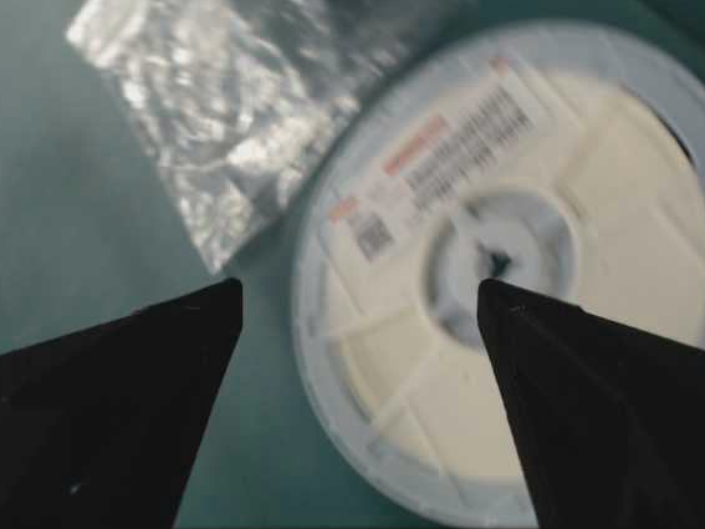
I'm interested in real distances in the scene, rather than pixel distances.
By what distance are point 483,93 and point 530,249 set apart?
67 mm

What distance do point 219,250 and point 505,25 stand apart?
0.162m

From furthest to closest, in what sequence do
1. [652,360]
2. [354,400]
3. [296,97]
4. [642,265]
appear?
[296,97] > [354,400] > [642,265] > [652,360]

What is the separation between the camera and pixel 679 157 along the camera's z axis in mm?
264

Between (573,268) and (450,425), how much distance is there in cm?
7.0

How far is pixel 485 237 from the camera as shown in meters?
0.299

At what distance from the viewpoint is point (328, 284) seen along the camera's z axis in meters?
0.331

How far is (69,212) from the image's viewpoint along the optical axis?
45.0cm

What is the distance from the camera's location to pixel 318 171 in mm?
355

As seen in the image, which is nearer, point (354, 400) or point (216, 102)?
point (354, 400)

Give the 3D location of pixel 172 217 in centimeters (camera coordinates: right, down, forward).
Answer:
(-8.9, -2.3, 40.1)

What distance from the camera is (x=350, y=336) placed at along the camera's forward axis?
32.0 centimetres

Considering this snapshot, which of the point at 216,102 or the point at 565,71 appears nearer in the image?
the point at 565,71

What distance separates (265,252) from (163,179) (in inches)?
3.29

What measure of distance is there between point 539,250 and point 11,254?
1.058 ft

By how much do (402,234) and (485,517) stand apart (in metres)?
0.111

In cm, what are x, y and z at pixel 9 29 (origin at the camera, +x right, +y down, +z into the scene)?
(-22.5, -15.4, 53.2)

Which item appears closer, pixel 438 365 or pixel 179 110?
pixel 438 365

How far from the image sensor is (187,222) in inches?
15.54

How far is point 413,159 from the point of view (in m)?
0.325

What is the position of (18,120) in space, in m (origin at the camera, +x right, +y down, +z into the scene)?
(-0.207, -0.089, 0.501)

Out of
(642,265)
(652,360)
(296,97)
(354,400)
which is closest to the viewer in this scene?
(652,360)

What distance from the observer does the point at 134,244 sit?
0.412 meters
